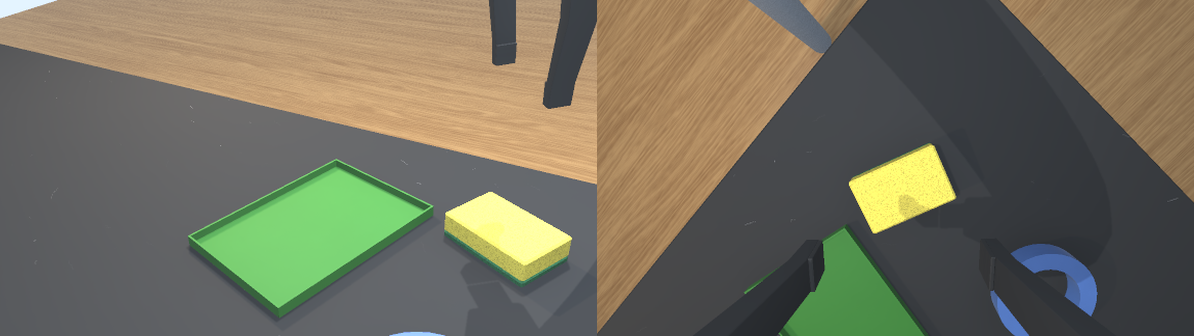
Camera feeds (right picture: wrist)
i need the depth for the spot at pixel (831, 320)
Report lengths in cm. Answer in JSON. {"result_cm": 34.6}
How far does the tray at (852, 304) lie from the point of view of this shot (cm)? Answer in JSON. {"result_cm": 34.2}
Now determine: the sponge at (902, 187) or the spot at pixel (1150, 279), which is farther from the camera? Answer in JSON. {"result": "spot at pixel (1150, 279)"}
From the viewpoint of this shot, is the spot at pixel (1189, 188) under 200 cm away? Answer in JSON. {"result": true}
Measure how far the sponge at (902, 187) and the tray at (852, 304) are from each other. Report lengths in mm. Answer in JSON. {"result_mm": 167}
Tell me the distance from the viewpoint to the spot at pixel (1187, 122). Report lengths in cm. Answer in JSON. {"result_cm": 120.7}
